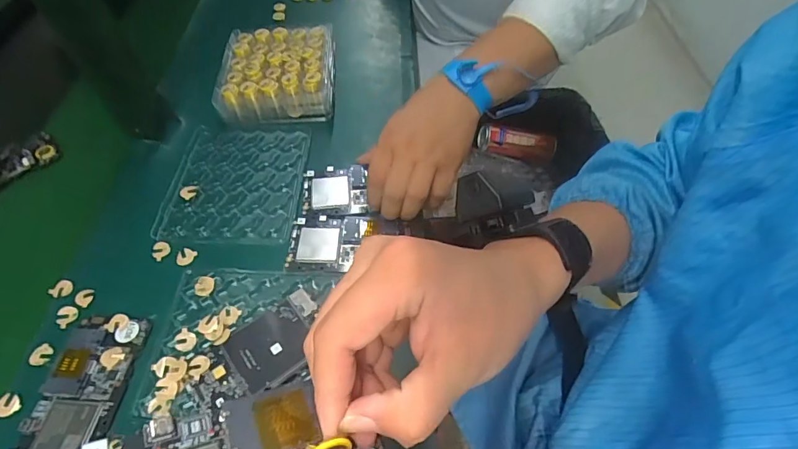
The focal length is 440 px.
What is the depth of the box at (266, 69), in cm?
59.7
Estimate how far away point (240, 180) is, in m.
0.50
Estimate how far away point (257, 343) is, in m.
0.39
